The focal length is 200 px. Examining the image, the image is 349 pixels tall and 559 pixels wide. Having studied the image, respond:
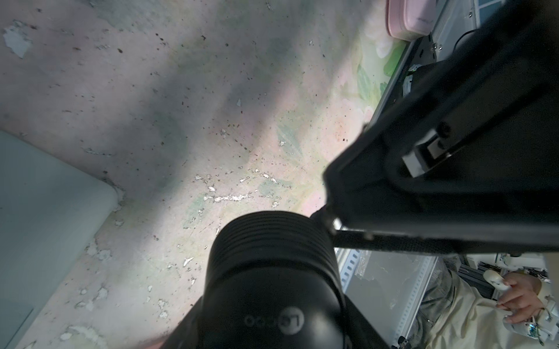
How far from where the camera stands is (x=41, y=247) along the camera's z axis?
0.124 metres

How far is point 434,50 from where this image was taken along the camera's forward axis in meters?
0.349

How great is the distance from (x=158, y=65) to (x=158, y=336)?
0.221 m

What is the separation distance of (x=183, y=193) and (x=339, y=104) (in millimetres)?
217

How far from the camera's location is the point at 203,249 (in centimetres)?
19.2

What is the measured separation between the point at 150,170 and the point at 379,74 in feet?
1.070

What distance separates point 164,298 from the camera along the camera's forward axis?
180 mm

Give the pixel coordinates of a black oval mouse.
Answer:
[272, 265]

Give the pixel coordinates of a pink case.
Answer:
(405, 18)

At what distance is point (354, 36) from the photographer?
0.251 metres

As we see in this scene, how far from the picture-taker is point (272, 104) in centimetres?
20.5

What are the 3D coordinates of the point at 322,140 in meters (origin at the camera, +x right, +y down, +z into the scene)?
(0.064, -0.056, 0.254)

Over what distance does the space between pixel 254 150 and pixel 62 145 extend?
0.140 metres

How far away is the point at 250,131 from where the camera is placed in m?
0.197

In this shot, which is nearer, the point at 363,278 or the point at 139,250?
the point at 139,250

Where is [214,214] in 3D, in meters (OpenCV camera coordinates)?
(-0.058, 0.025, 0.192)

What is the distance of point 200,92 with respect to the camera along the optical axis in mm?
166

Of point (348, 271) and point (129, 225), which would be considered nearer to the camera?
point (129, 225)

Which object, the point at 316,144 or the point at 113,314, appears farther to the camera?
the point at 316,144
